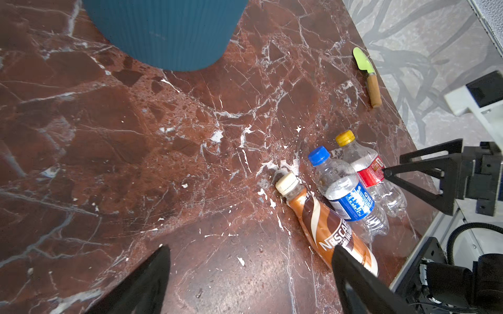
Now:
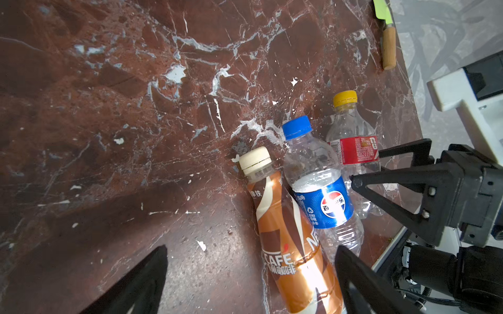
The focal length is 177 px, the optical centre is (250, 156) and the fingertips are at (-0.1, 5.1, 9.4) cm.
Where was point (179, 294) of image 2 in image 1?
[227, 301]
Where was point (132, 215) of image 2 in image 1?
[194, 238]
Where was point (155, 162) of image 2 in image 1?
[207, 198]
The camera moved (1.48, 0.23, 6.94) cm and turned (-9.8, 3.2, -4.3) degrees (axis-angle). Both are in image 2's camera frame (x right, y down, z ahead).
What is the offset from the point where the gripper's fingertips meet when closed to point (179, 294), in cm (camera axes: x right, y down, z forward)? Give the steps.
Same point in image 1: (227, 301)
Lens distortion: small
Corrected for the turn = (227, 301) rotated by (9.8, -3.2, 4.3) degrees = (211, 255)
Parallax in y = 255 - 294 = -39 px
Pixels from centre = 255 - 156 = 99 px
Depth = (focal length · move down - pixels from centre · move ahead) / parallax = (177 · 0.23 - 99 · 6.94) / (-39) = (40.71 - 687.06) / (-39) = -646.35 / (-39) = 16.6 cm
Right of the camera ≈ -6.7 cm
Down from the camera ≈ 12.2 cm
Offset = (right, down, depth) - fingertips = (-6.7, 12.2, 16.6) - (-0.1, 5.1, 9.4) = (-6.6, 7.1, 7.2) cm
Between the fingers? no
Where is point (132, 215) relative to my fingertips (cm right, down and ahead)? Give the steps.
Same point in image 1: (194, 238)
Lens distortion: small
Corrected for the turn = (194, 238) rotated by (9.8, -3.2, 4.3) degrees = (182, 200)
Parallax in x = 182 - 132 = 50 px
Pixels from centre = 182 - 250 = -68 px
Depth = (focal length · move right - pixels from centre · move ahead) / parallax = (177 · 1.48 - (-68) · 6.94) / 50 = (261.96 - (-471.92)) / 50 = 733.88 / 50 = 14.7 cm
Right of the camera ≈ -9.9 cm
Down from the camera ≈ 4.6 cm
Offset = (right, down, depth) - fingertips = (-9.9, 4.6, 14.7) - (-0.1, 5.1, 9.4) = (-9.8, -0.5, 5.3) cm
Between the fingers? no
